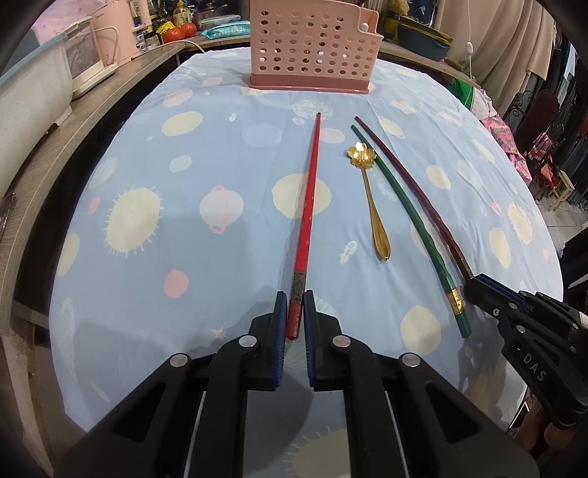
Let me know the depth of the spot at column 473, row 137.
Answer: 27 cm
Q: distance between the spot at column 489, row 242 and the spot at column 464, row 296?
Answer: 8 cm
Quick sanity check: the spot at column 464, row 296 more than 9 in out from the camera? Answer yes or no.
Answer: no
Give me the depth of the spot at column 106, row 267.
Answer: 13 cm
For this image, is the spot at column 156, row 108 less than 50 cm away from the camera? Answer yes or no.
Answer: yes
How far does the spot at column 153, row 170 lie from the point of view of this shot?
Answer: 18 cm
